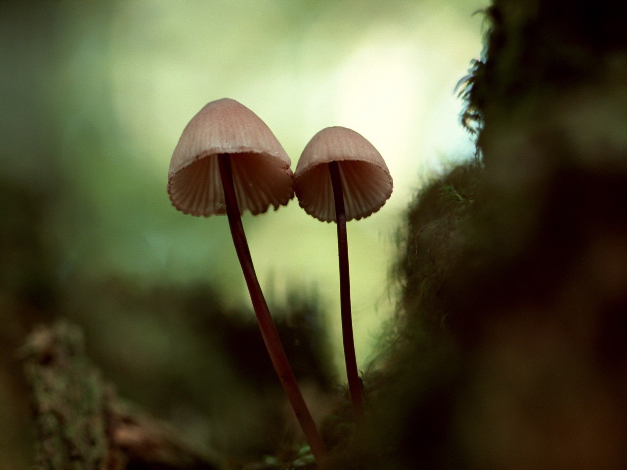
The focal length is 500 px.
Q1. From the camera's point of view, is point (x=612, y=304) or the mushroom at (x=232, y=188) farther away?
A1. The mushroom at (x=232, y=188)

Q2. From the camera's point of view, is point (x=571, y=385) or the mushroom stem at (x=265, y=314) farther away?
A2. The mushroom stem at (x=265, y=314)

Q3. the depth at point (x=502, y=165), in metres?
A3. About 0.062 metres

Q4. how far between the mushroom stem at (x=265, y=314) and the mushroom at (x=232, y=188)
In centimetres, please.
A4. About 2.6 centimetres

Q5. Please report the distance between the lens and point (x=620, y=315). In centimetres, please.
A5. About 5.2 centimetres

